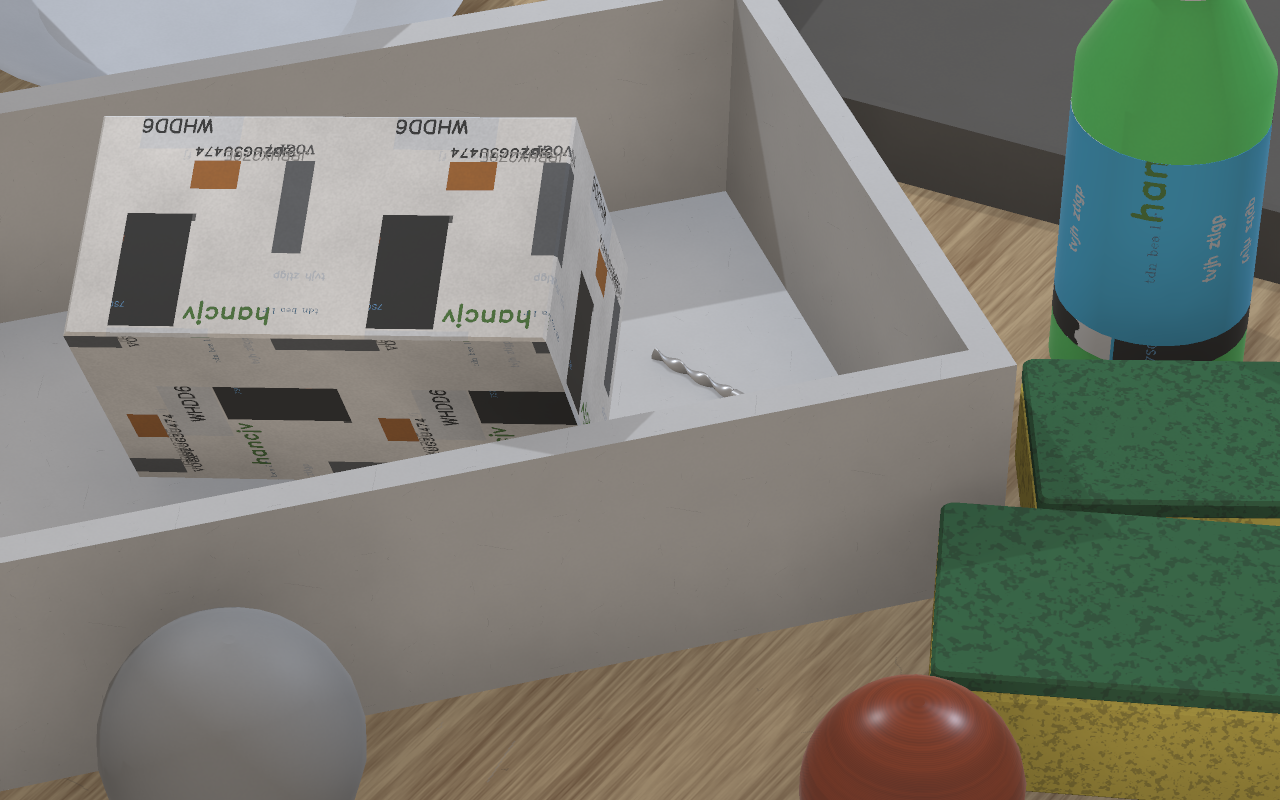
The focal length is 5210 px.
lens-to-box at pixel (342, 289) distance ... 1.35 m
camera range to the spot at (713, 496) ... 1.36 m
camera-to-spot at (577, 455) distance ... 1.33 m
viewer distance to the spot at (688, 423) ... 1.34 m
